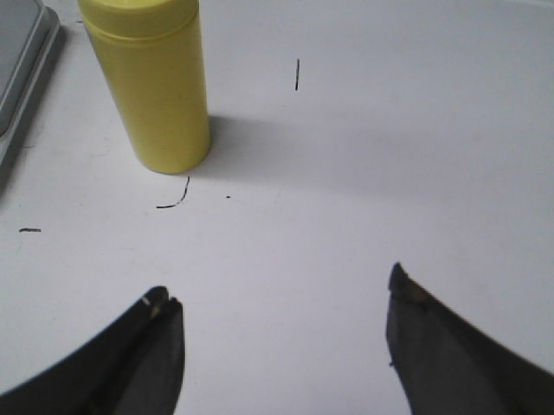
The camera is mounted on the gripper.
For point (462, 389) versus point (88, 240), closer to the camera is point (462, 389).
In the depth comparison of point (81, 38) and point (346, 334), the closer one is point (346, 334).
Measured from the camera, the closer of point (172, 80) and point (372, 174) is point (172, 80).
The range from the camera to point (305, 199) is 34.6 centimeters.
